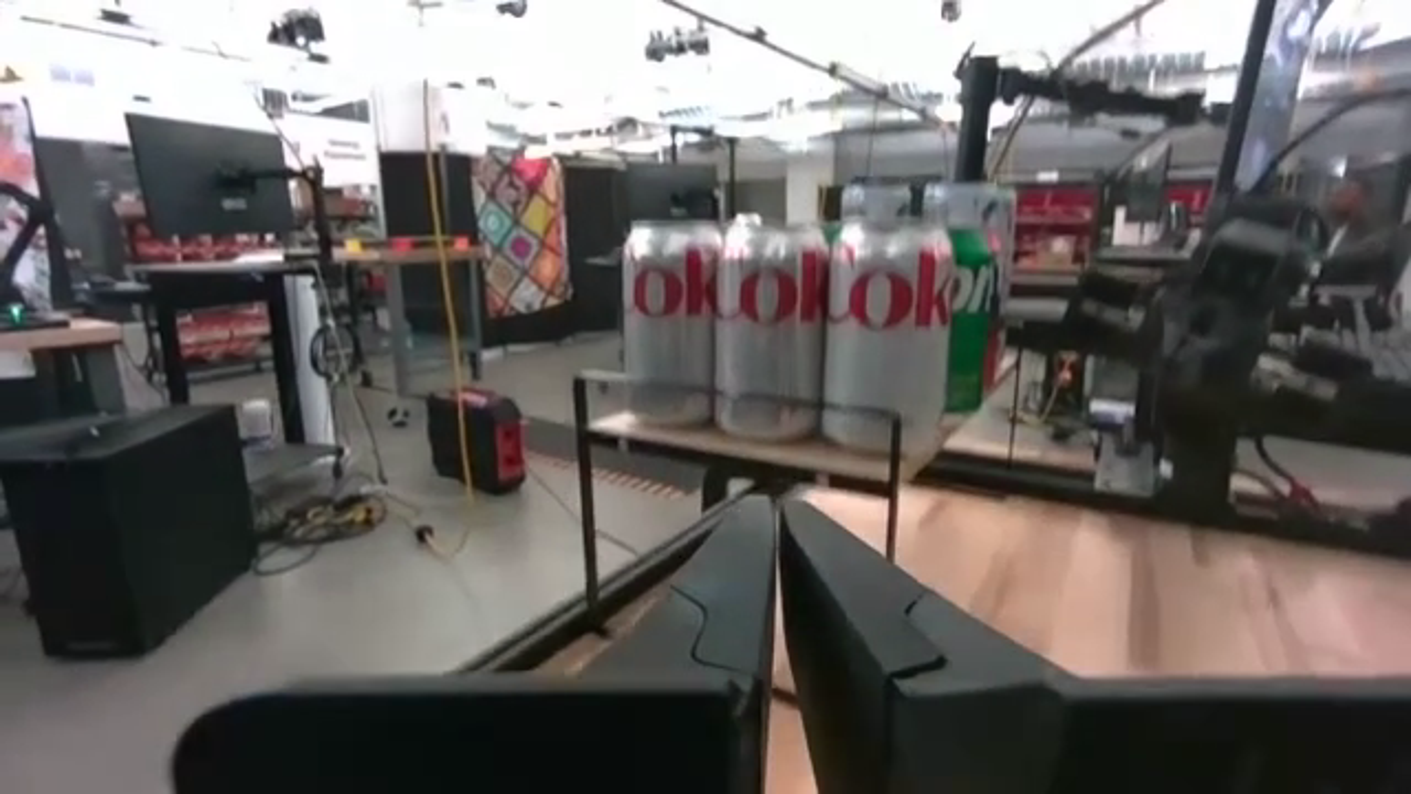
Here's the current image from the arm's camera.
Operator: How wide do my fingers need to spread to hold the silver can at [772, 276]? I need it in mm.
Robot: 59
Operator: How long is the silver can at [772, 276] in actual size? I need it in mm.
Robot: 116
